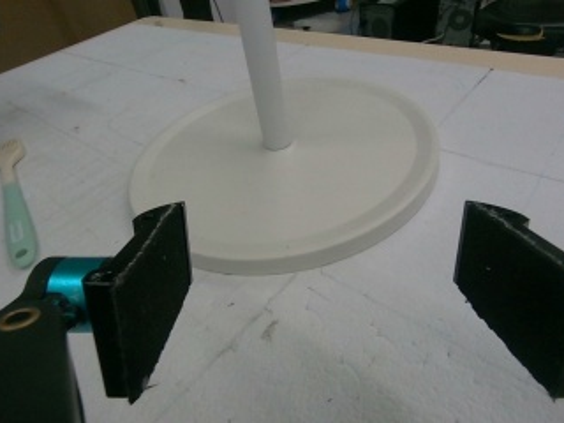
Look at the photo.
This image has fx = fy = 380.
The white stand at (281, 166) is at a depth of 24.3 cm.
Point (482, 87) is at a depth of 30.1 cm.
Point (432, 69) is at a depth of 34.0 cm.
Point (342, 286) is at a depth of 18.1 cm.
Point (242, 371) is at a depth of 15.7 cm.
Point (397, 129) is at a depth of 25.2 cm.
